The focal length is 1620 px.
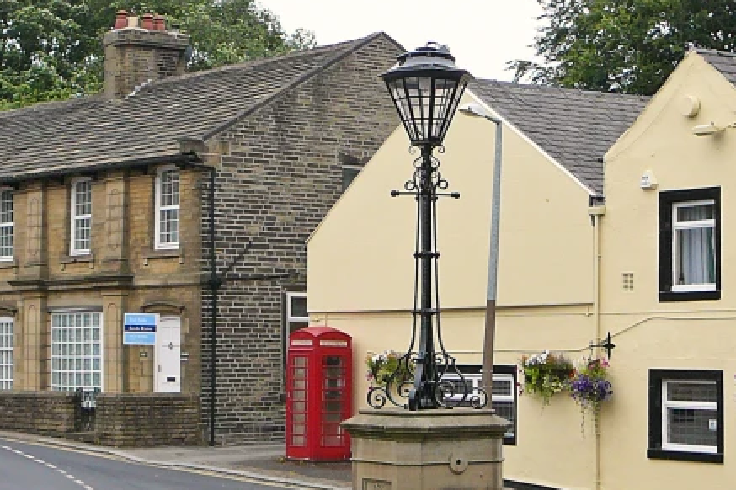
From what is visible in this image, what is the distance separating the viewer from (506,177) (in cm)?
2808

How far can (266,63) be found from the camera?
41.2m

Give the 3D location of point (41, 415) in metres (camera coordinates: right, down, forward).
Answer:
(-7.43, 3.87, 36.88)

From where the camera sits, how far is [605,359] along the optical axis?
83.4 ft

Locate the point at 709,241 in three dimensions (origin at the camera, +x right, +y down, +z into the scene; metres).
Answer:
(5.06, -0.05, 23.86)

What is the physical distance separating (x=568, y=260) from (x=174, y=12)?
51.6 meters

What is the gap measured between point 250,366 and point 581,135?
35.9 feet

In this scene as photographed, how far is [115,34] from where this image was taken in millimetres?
44583

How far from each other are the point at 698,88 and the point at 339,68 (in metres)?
16.0

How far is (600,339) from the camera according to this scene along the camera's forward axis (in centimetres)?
2563

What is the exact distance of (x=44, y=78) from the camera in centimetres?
7604

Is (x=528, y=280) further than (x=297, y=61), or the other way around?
(x=297, y=61)

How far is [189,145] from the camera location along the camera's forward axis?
117 ft

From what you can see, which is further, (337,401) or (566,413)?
(337,401)

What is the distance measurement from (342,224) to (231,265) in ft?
13.6

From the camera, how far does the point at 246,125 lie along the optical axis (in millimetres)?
36826

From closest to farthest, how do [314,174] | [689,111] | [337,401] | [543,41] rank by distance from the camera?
[689,111] < [337,401] < [314,174] < [543,41]

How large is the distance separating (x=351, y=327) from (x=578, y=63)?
816 inches

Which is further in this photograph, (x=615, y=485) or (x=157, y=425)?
(x=157, y=425)

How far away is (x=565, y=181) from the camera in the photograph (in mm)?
26653

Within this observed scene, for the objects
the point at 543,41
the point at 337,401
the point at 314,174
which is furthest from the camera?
the point at 543,41

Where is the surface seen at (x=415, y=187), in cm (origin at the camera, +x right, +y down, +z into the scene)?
(44, -53, 1509)

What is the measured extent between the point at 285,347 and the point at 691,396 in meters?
14.9
